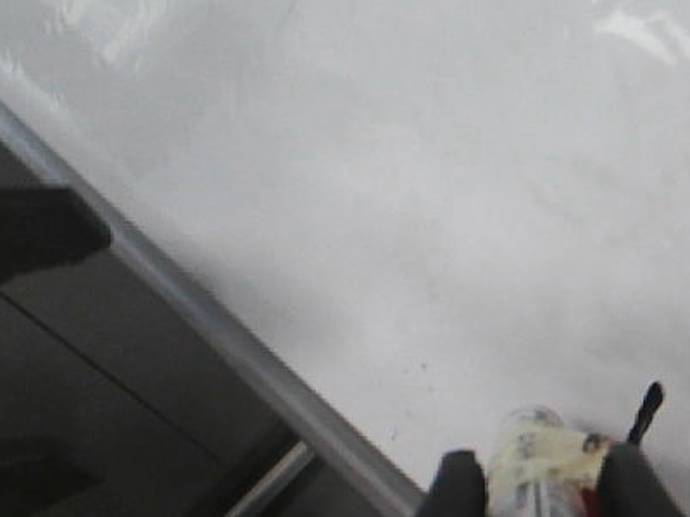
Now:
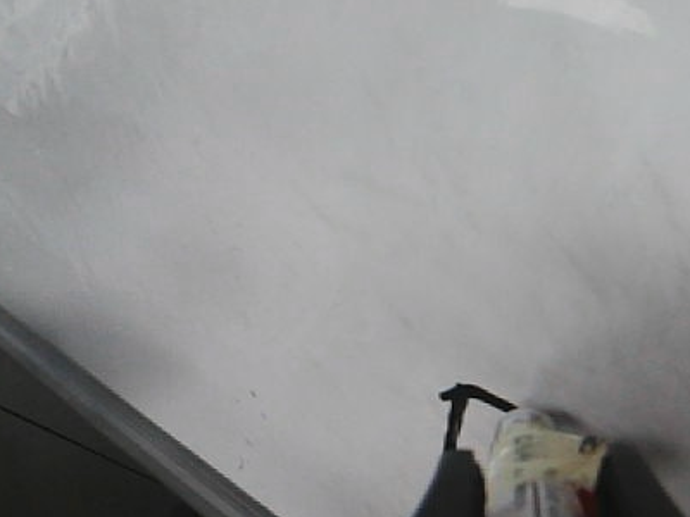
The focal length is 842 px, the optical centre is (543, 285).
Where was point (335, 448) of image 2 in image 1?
hidden
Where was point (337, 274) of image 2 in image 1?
[543, 259]
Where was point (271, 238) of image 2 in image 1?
[478, 216]
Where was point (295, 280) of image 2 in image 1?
[496, 259]
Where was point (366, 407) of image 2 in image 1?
[547, 394]
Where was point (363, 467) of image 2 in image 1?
hidden
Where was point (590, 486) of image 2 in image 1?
on the gripper
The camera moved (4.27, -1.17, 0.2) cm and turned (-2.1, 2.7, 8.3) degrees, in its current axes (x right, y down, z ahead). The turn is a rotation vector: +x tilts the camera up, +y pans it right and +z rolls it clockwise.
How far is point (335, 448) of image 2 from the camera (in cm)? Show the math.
Match in image 1: hidden, so can't triangulate
Depth by eye ≈ 24.6 cm
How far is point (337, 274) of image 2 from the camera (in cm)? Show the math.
Match in image 1: (543, 259)
Lens distortion: small
Without the rotation = (543, 259) rotated by (2.1, -2.7, -8.3) degrees = (497, 231)
Shift in x = 497 - 337 = 160 px
Pixels from centre = 497 - 543 = -46 px
Depth = (focal length × move right - pixels from centre × move ahead) / shift = (842 × 4.27 - (-46) × 0.2) / 160 = (3595.34 - (-9.2)) / 160 = 3604.54 / 160 = 22.5 cm
